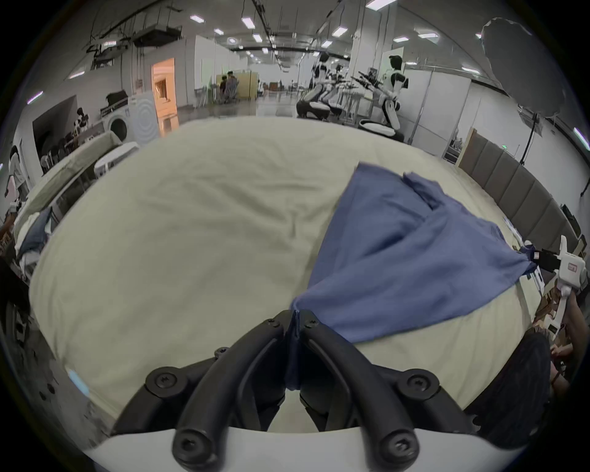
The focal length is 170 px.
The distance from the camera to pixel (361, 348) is 139 mm.
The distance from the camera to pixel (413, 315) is 156 mm.
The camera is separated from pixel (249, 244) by 195 mm.
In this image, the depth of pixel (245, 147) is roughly 412 mm.
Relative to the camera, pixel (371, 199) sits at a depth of 278 mm.
